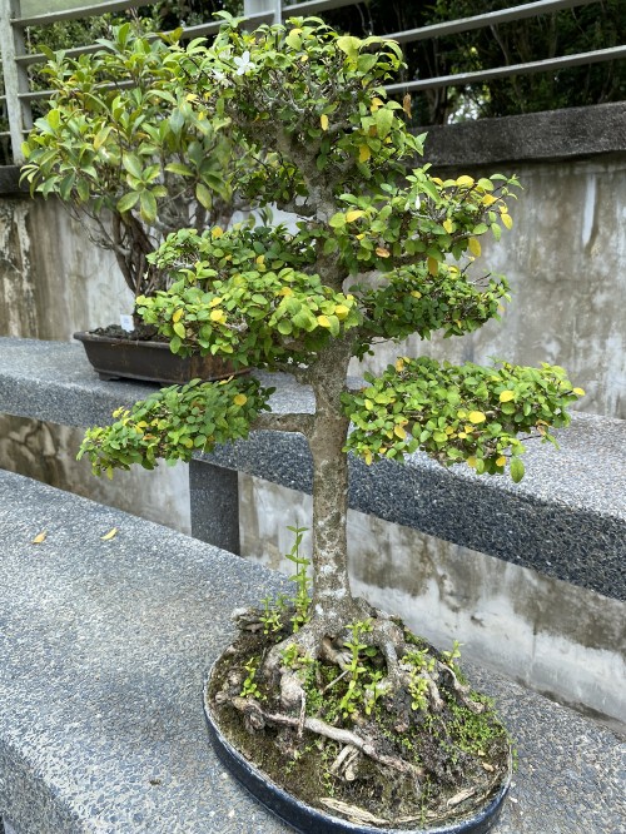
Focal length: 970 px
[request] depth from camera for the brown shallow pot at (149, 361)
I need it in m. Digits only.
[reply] 2.09
